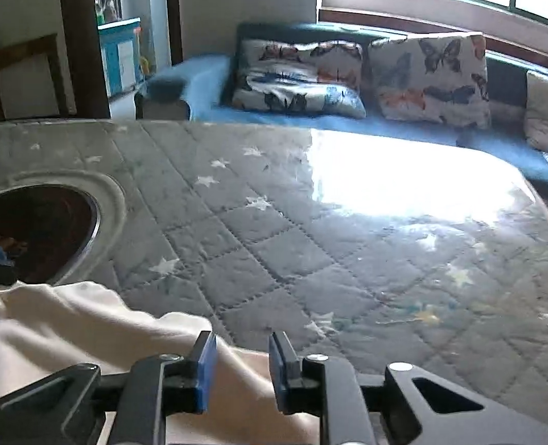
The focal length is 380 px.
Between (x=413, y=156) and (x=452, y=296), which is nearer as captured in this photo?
(x=452, y=296)

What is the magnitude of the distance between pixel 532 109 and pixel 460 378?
2.031 metres

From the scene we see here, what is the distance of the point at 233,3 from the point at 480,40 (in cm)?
132.6

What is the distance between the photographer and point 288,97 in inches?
63.99

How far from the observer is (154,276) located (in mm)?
285

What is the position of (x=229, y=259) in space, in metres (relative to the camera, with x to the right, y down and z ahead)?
(-0.036, 0.029, 0.306)

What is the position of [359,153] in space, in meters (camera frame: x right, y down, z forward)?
(0.112, -0.091, 0.490)

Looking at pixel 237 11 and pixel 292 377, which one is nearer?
pixel 292 377

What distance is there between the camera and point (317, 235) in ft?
1.104

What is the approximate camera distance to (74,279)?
0.922 feet

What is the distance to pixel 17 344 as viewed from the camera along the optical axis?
0.633 ft

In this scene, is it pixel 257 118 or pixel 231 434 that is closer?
pixel 231 434

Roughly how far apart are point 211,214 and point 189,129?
0.808ft

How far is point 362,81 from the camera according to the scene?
5.925 ft

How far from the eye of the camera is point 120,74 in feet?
10.410

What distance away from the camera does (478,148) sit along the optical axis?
1455 mm

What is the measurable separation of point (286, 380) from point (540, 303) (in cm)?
28.4

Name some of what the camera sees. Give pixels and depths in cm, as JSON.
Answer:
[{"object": "garment", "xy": [46, 335], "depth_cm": 20.6}]
